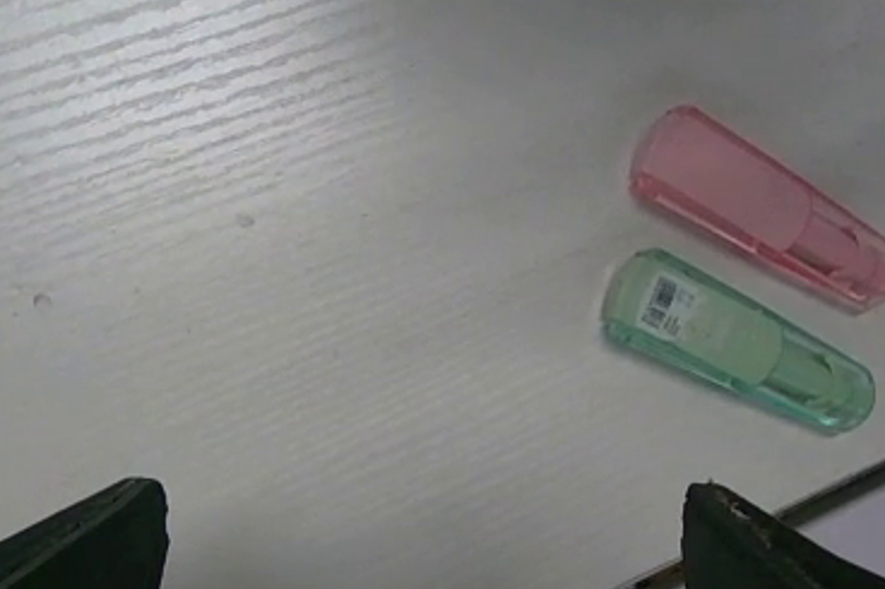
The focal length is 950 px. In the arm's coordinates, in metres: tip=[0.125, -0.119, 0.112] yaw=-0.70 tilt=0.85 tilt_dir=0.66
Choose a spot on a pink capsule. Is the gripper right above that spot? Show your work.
Pink capsule: at (765, 210)
Going straight down, the gripper lands at: (344, 436)
Error right in the picture ≈ 0.114 m
Error up in the picture ≈ 0.062 m
Picture right, in the arm's axes = (cos(yaw), sin(yaw)) = (cos(-0.70), sin(-0.70)) = (0.765, -0.644)
Picture up, in the arm's axes = (-sin(yaw), cos(yaw)) = (0.644, 0.765)
Move = error right * picture right + error up * picture up = 0.114 * (0.765, -0.644) + 0.062 * (0.644, 0.765) = (0.127, -0.026) m
New position = tip + move = (0.125, -0.119) + (0.127, -0.026) = (0.252, -0.145) m
Distance to move = sqrt(0.127^2 + (-0.026)^2) = 0.130 m
Lined up (within 0.02 m)? 0.130 >= 0.02, so no
